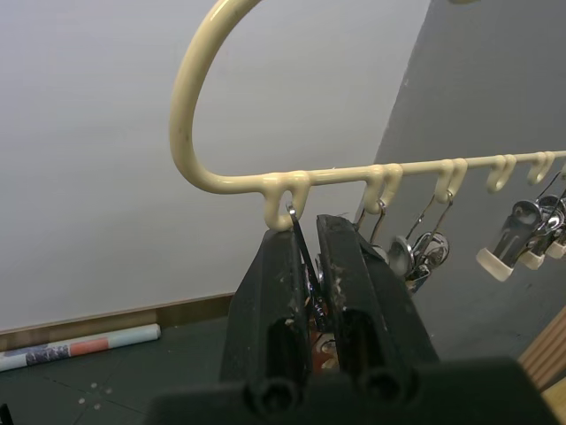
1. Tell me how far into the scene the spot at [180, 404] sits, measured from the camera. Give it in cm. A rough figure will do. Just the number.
5
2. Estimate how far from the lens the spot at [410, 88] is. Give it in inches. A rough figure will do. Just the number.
35
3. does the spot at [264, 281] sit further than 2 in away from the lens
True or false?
true
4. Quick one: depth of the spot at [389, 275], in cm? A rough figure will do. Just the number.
7
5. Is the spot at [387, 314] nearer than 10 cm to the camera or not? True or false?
true
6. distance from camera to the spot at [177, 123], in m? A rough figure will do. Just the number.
0.07
